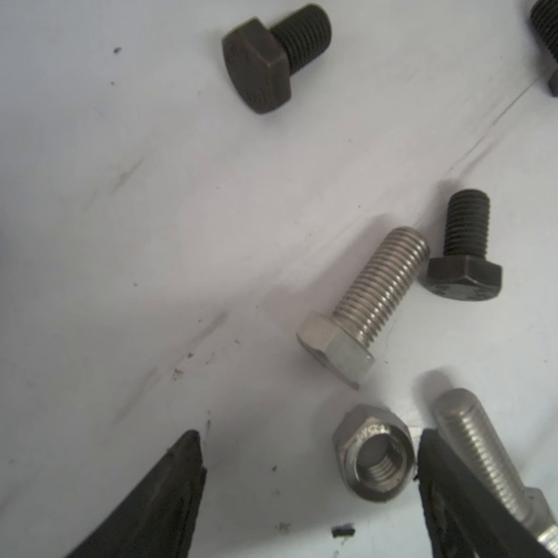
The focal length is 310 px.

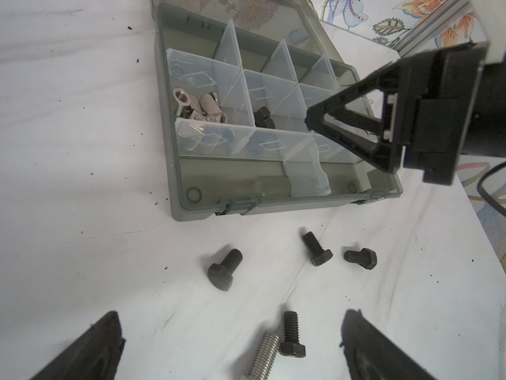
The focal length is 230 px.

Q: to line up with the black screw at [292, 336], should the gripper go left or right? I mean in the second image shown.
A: Right.
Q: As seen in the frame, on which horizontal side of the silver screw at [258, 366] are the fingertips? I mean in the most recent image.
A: Left.
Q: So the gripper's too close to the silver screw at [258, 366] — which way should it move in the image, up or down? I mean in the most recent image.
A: Up.
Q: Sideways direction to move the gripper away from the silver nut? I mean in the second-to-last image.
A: Left.
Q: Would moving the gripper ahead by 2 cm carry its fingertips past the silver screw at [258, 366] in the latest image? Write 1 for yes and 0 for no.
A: 0
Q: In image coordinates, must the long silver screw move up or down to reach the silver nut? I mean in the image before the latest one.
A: Down.
